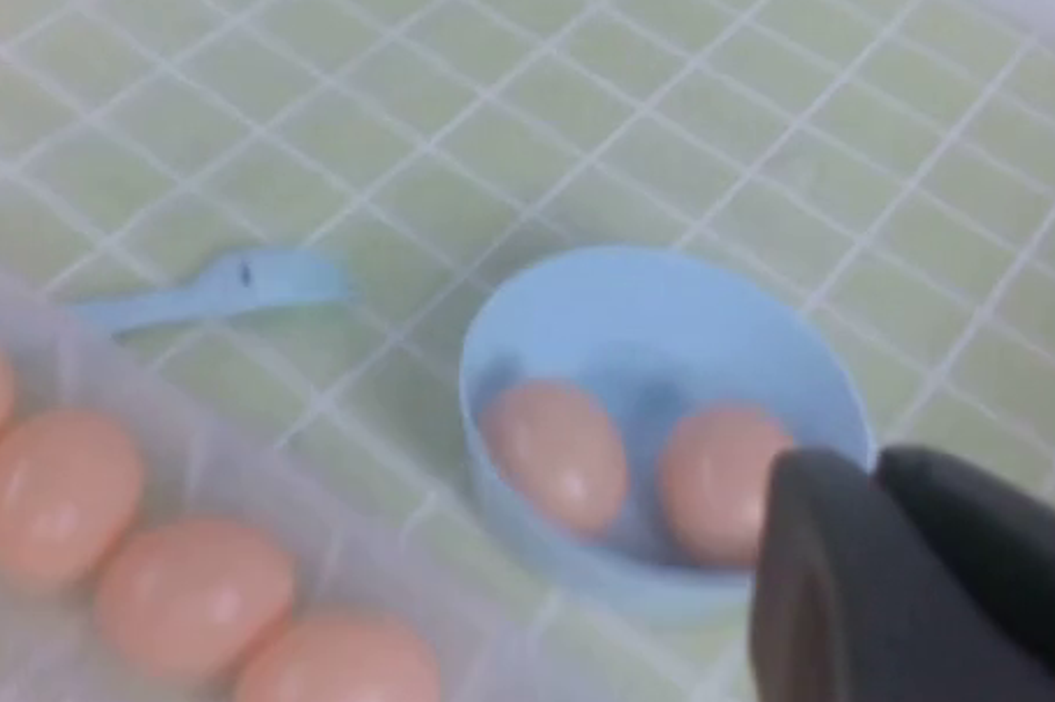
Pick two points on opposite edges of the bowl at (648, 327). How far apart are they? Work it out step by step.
True size ≈ 11.2 cm
Edges: (520, 554), (762, 291)
Size in the image = √((762 - 520)² + (554 - 291)²) = 357 px
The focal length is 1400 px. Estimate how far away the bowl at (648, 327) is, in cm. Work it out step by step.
Distance from the camera = focal length · true size / size in the image = 1400 · 11.2 / 357 = 43.9 cm
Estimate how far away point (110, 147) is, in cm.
50.9
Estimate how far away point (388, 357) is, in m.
0.46
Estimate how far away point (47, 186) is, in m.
0.49
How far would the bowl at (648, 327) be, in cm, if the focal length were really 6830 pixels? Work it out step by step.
Distance from the camera = focal length · true size / size in the image = 6830 · 11.2 / 357 = 214.3 cm
